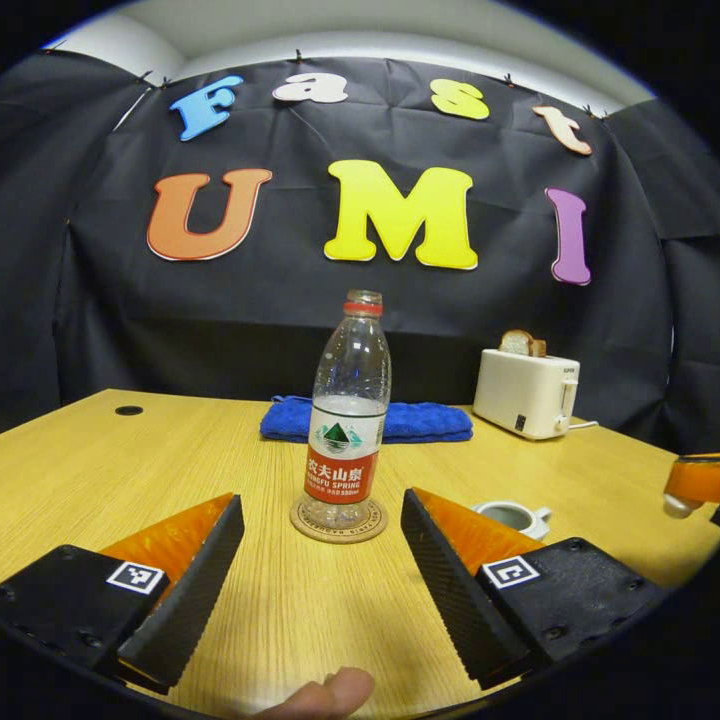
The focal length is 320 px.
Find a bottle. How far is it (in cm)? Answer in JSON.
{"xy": [347, 420], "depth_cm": 21.9}
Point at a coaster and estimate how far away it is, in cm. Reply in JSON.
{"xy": [338, 524], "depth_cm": 22.7}
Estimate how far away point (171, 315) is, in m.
0.597
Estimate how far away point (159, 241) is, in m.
0.588
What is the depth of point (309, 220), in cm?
59.5
